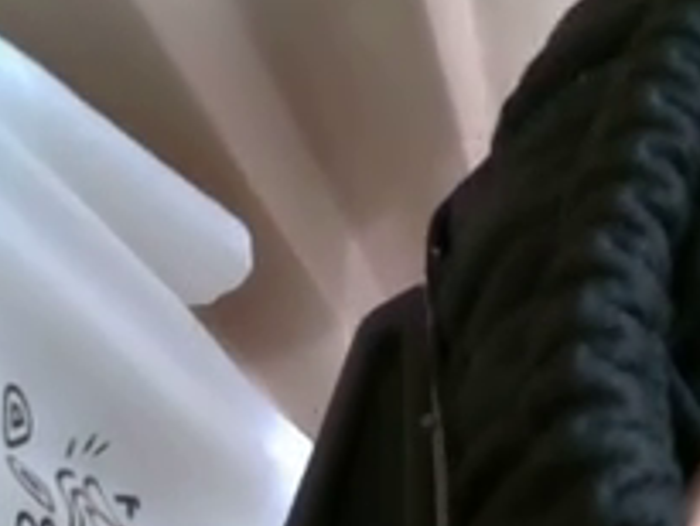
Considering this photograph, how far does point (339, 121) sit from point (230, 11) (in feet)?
0.543

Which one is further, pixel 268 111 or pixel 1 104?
pixel 268 111

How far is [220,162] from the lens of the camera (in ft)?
2.671

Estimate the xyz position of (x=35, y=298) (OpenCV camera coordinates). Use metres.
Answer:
(-0.153, 0.019, 0.554)

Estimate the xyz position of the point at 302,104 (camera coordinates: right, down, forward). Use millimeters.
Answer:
(-35, -119, 864)

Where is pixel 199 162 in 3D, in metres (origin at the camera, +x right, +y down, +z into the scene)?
(-0.104, -0.069, 0.796)

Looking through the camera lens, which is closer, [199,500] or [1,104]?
[1,104]

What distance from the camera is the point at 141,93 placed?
73.0 cm

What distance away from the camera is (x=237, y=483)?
0.787 metres

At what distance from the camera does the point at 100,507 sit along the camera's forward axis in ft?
2.096

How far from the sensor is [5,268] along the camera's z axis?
0.529 m

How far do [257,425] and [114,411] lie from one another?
185 millimetres

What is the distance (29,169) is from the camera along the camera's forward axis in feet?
1.784

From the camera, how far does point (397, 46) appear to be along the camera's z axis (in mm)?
911

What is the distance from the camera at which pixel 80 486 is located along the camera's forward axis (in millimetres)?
624

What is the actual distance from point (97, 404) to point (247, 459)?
0.196m

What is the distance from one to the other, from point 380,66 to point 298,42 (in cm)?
10.4

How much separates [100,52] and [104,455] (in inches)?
9.55

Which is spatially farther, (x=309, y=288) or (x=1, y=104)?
(x=309, y=288)

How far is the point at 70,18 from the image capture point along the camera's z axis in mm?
666

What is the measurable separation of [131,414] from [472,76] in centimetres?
49.7
